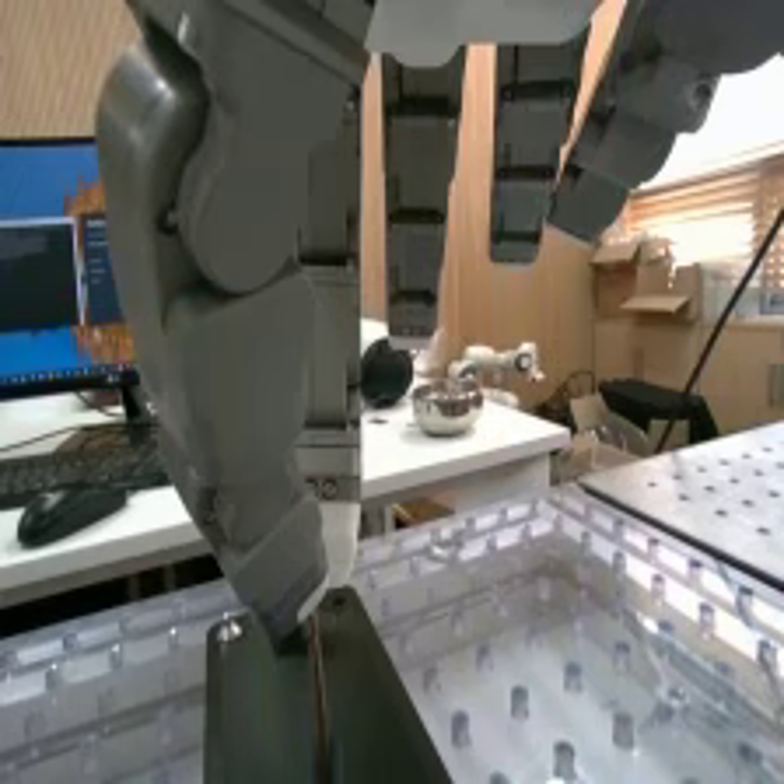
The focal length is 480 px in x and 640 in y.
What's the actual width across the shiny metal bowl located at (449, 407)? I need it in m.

Just about 0.103 m.

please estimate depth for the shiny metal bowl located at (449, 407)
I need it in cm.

Maybe 72.8 cm.

